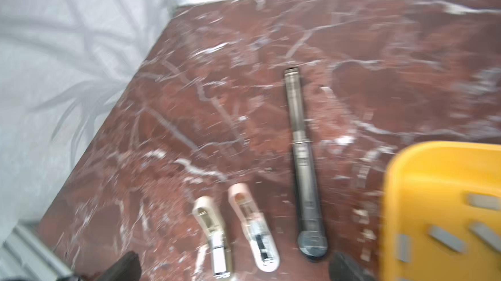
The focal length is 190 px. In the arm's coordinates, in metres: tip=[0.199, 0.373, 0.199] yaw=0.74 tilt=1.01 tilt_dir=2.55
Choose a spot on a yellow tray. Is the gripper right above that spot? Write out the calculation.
Yellow tray: pixel (439, 174)
Where the gripper would land: (282, 260)
Gap right in the picture ≈ 0.194 m
Gap up in the picture ≈ 0.082 m
Picture right, in the arm's axes = (cos(yaw), sin(yaw)) = (cos(0.74), sin(0.74)) = (0.738, 0.674)
Picture up, in the arm's axes = (-sin(yaw), cos(yaw)) = (-0.674, 0.738)
Move = gap right × picture right + gap up × picture up = 0.194 × (0.738, 0.674) + 0.082 × (-0.674, 0.738) = (0.088, 0.191) m
Target = tip + move = (0.199, 0.373) + (0.088, 0.191) = (0.287, 0.564) m
Distance to move = √(0.088² + 0.191²) = 0.210 m
Lined up (within 0.02 m)? 0.210 ≥ 0.02, so no
